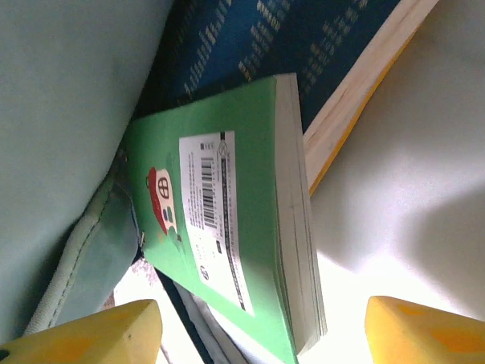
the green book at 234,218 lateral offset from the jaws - 0.4 in to the left
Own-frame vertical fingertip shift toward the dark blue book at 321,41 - Up
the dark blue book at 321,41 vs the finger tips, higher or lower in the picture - Higher
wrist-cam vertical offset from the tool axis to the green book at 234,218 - 0.8 in up
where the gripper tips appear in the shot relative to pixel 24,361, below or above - Above
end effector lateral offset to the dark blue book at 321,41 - 0.6 in to the right
